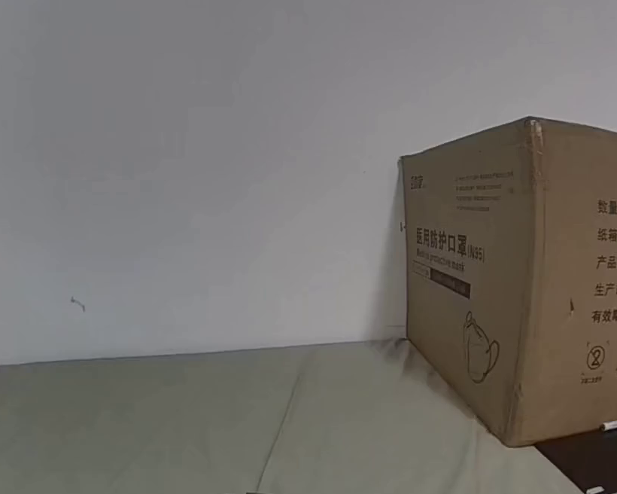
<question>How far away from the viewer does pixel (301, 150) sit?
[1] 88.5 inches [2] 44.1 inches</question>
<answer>2</answer>
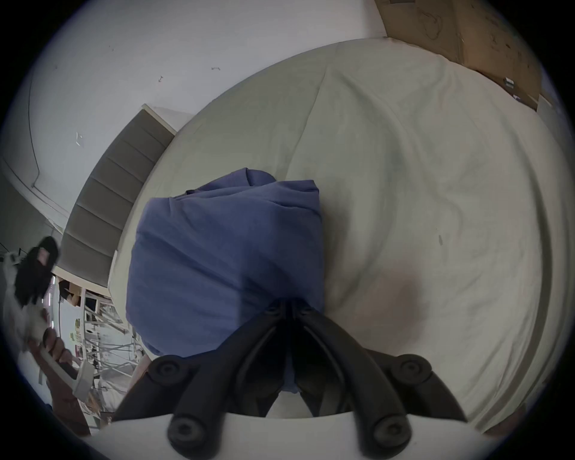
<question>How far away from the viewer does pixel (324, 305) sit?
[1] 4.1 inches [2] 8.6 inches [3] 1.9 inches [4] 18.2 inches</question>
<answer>1</answer>
